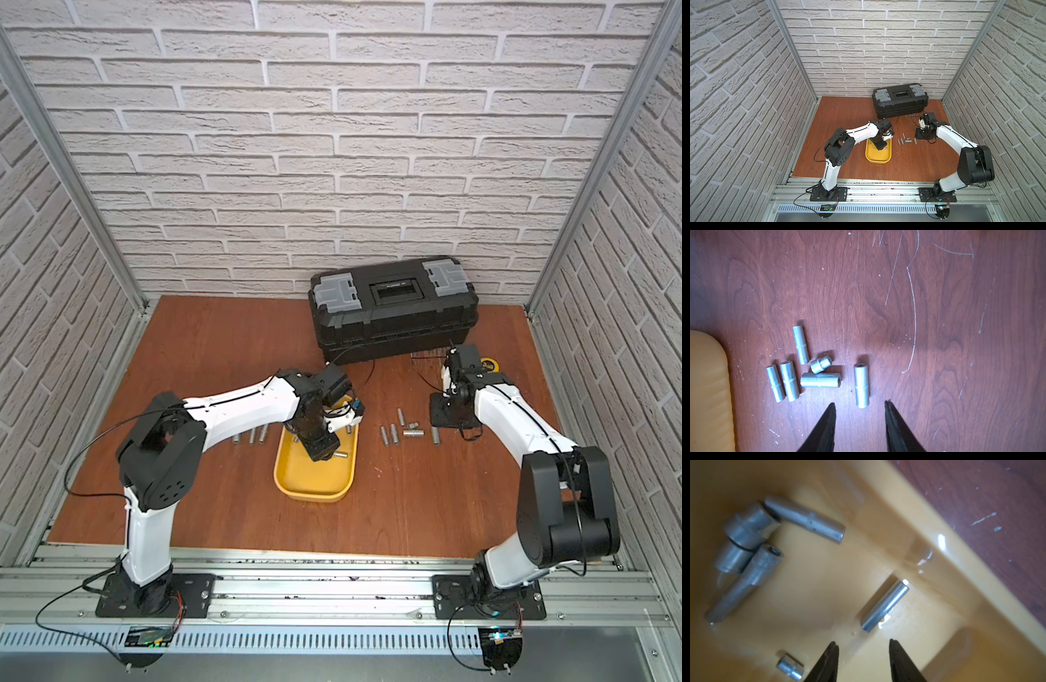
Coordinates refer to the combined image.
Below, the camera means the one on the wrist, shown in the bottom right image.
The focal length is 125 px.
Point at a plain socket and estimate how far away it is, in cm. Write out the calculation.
Position in the image: (884, 607)
Edges: (863, 630), (903, 583)
Size in the image = √((903 − 863)² + (630 − 583)²) = 62 px
Actual size ≈ 5.1 cm
Depth = focal length × actual size / size in the image = 125 × 5.1 / 62 = 10.3 cm
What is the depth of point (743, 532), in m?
0.07
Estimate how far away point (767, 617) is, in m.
0.11
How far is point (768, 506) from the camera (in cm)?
7.6
